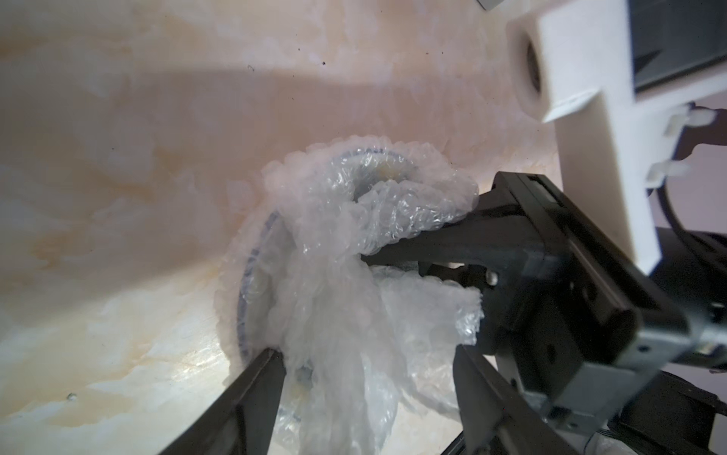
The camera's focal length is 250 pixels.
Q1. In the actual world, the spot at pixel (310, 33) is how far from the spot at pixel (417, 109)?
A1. 8.8 cm

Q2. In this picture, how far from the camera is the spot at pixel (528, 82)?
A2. 8.2 cm

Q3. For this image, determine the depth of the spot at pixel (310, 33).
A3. 14.6 cm

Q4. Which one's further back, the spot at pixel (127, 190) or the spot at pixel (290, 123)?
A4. the spot at pixel (290, 123)

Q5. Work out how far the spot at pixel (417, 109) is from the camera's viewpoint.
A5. 19.4 cm

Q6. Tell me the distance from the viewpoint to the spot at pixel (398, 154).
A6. 11.4 cm

